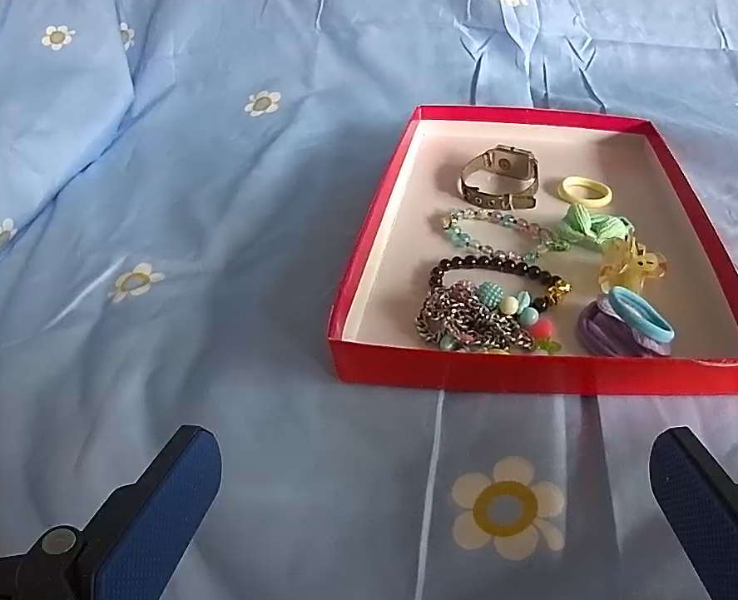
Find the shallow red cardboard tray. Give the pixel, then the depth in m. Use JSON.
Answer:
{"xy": [547, 375], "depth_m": 0.213}

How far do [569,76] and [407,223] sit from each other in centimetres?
33.8

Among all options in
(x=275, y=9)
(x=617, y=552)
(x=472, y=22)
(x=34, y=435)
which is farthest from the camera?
(x=275, y=9)

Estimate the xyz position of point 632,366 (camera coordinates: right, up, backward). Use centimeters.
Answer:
(11.2, -3.0, -19.9)

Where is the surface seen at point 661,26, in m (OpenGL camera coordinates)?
(0.351, 0.340, -0.490)

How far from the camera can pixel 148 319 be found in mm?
338

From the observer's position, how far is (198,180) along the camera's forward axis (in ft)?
1.586

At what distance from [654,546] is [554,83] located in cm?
51.3

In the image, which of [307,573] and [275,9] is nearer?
[307,573]

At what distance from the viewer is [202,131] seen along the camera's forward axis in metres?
0.576

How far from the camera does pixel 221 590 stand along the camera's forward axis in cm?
19.0

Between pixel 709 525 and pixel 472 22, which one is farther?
pixel 472 22

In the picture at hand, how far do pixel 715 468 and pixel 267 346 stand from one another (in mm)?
241

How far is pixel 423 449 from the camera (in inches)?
8.57

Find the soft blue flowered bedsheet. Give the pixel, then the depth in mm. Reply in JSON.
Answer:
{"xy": [209, 69], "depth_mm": 628}

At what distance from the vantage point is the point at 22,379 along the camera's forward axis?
1.013ft

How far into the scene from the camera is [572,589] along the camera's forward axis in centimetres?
15.3

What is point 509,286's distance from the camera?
11.03 inches

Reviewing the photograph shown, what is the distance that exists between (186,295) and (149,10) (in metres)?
0.541
